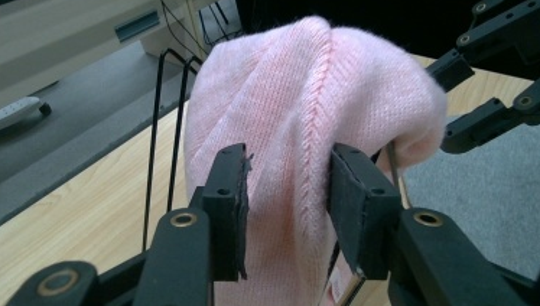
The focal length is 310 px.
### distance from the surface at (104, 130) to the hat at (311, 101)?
1519 mm.

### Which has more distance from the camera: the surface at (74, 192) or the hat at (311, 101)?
The surface at (74, 192).

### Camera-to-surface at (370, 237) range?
77 mm.

